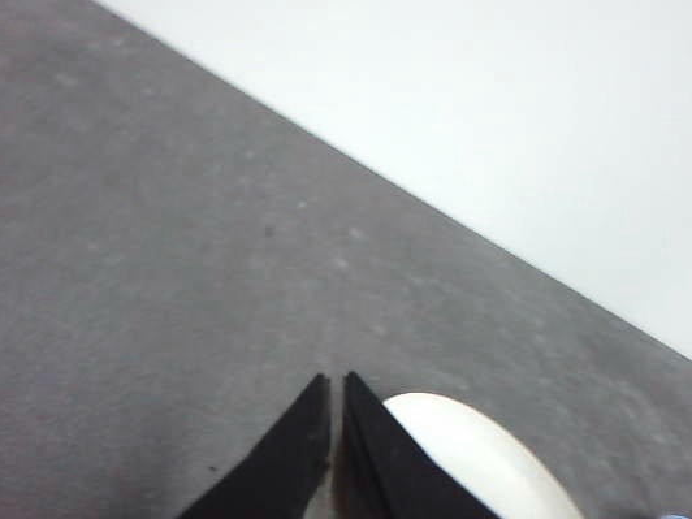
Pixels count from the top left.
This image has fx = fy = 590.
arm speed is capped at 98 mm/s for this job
Tell me which of the spot at pixel (576, 479) and the white plate at (497, 470) is more distant from the lens.
the spot at pixel (576, 479)
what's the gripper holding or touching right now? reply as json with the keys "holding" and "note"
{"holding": "unclear", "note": "a bit of something brownish shows by the fingertips, but it's mostly hidden"}
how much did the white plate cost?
can't tell from the photo
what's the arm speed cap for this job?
98 mm/s
Which one's further back, the spot at pixel (286, 488) or the spot at pixel (644, 156)?
the spot at pixel (644, 156)
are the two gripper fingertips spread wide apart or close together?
close together
